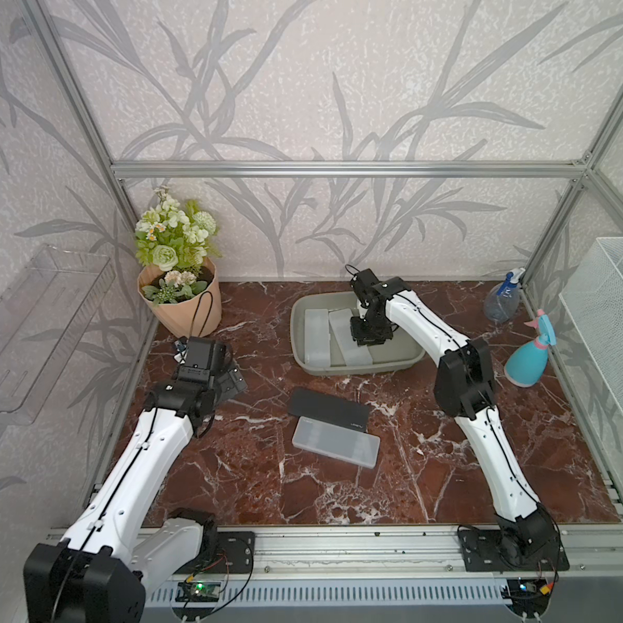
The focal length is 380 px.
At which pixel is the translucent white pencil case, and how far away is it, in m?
(316, 337), 1.066 m
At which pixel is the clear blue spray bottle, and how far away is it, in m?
(502, 297), 1.064 m
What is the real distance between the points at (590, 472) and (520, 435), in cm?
15.5
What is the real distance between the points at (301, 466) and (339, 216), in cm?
67.6
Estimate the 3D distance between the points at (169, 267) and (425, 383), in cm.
70.6
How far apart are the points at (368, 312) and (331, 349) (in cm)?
20.7
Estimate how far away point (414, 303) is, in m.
0.751
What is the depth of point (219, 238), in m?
1.153
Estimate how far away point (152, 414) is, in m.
0.519
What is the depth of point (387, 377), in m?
1.014
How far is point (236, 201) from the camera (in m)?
1.057
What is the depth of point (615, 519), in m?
0.797
